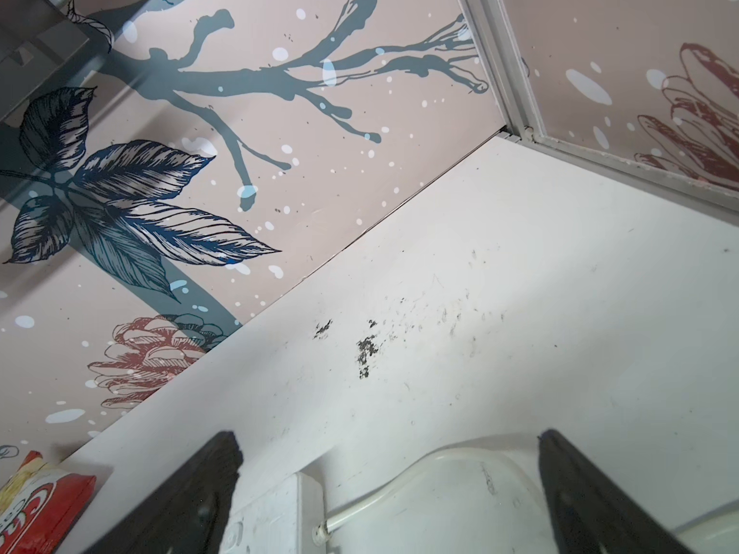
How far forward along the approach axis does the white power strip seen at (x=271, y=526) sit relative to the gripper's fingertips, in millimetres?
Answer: Approx. 60 millimetres.
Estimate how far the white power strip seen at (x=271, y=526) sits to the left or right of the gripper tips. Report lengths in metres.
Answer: For the white power strip seen at (x=271, y=526): 0.078 metres to the left.
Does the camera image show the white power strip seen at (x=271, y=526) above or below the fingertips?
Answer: The white power strip seen at (x=271, y=526) appears below the fingertips in the camera image.
